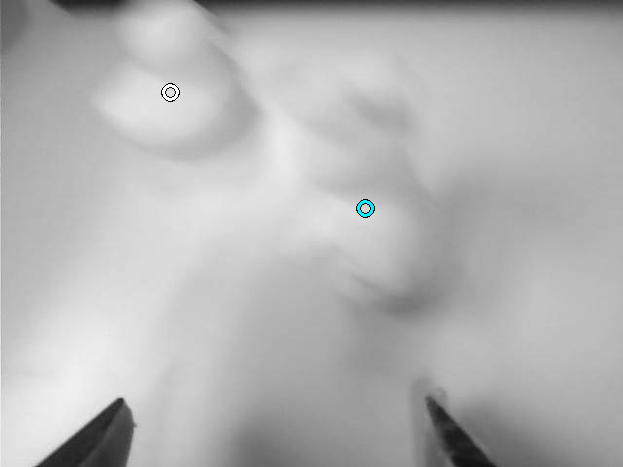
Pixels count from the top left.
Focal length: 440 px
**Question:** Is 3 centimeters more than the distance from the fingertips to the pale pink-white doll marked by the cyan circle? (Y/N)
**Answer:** N

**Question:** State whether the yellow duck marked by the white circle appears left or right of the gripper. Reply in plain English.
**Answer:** Relative to my fingers, the yellow duck marked by the white circle is on my left.

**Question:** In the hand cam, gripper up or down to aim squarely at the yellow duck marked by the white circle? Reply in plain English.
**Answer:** To face the yellow duck marked by the white circle head-on, the arm should shift in its camera frame up.

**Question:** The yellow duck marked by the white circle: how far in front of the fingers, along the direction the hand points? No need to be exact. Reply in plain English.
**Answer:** Moving straight along its axis, the tool tip reaches the level of the yellow duck marked by the white circle after 9 centimeters.

